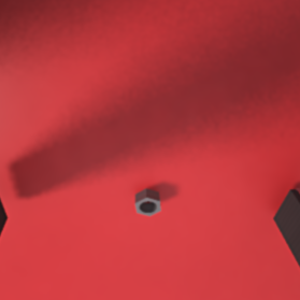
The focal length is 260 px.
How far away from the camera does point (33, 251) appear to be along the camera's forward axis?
127 millimetres

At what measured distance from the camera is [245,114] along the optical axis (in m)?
0.09

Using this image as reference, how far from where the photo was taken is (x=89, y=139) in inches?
3.45

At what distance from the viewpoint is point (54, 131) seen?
0.279 feet

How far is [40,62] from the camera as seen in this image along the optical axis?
0.07 metres

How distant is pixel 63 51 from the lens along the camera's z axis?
69 millimetres

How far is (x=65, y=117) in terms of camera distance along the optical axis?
8.2 centimetres

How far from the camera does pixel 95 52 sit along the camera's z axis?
0.07 meters
